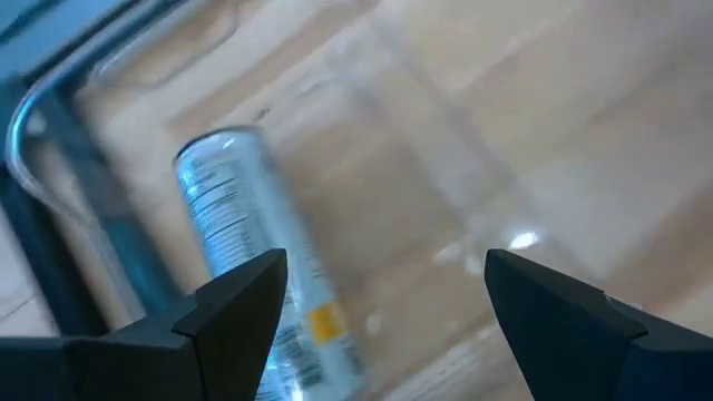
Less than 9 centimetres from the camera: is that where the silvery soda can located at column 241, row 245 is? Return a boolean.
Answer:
false
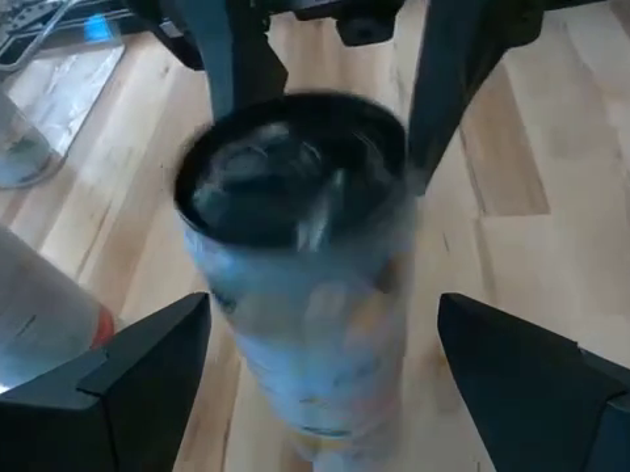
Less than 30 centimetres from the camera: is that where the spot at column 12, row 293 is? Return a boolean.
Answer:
true
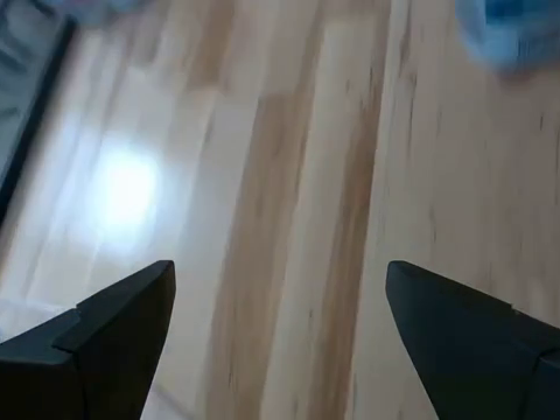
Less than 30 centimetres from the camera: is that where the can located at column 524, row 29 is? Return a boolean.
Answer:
true
